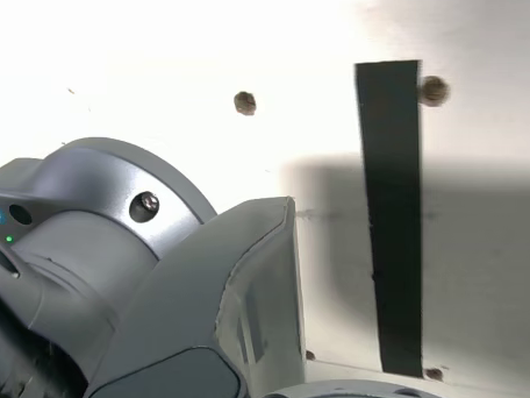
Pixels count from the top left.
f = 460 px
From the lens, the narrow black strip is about fourteen centimetres away.
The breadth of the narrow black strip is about two centimetres.
